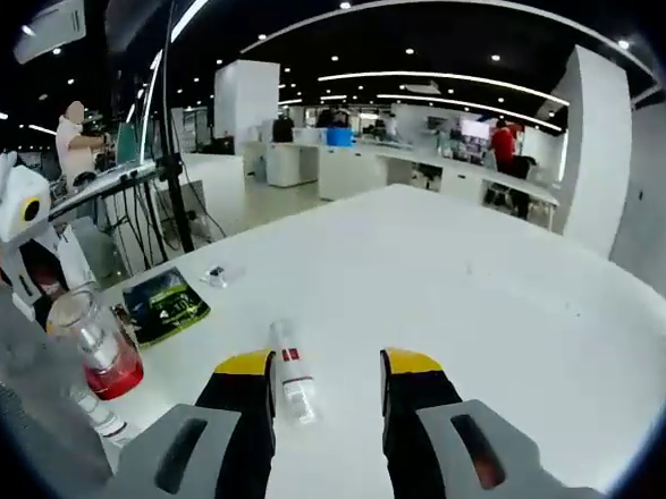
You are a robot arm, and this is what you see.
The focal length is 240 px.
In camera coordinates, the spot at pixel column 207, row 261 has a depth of 40.2 centimeters.
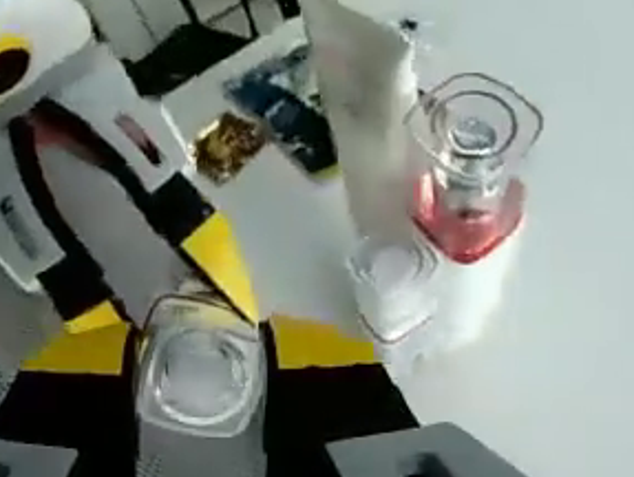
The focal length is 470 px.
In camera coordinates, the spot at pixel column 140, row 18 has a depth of 158.5 centimeters.
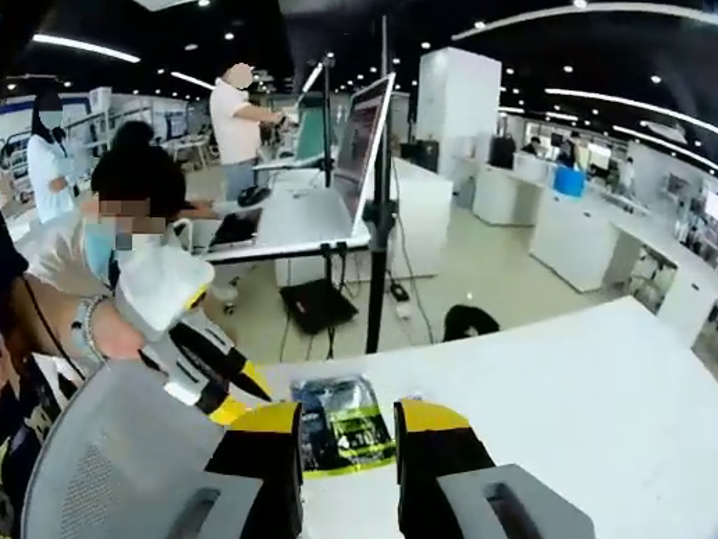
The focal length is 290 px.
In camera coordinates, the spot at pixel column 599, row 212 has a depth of 188.8 centimeters.
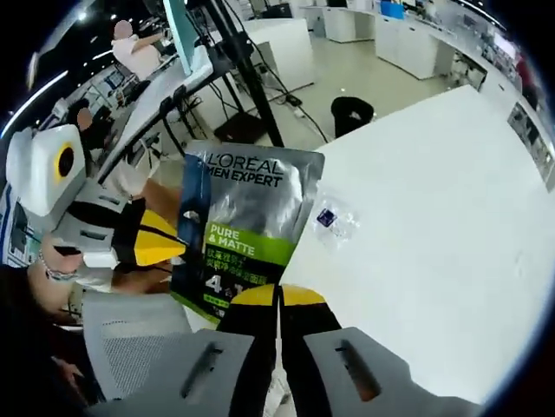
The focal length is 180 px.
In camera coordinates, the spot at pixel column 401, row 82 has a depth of 140.4 centimeters.
